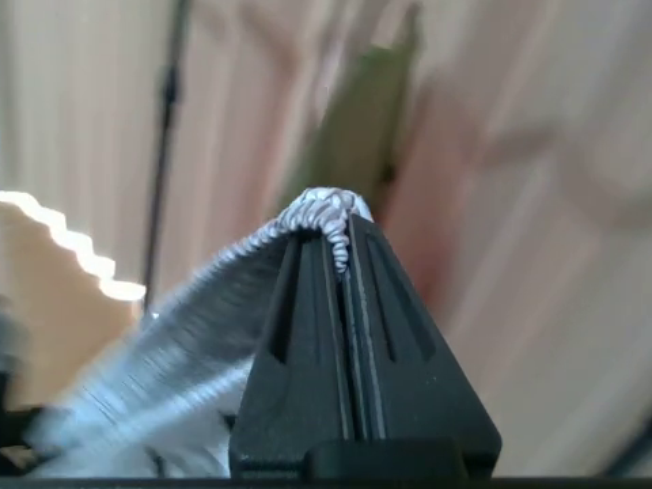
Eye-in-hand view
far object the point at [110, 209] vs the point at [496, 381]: point at [110, 209]
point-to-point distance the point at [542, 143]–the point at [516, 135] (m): 0.035
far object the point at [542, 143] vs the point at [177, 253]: point at [177, 253]
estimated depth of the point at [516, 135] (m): 0.632
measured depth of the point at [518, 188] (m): 0.655
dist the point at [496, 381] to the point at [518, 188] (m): 0.338
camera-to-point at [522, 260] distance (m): 0.686
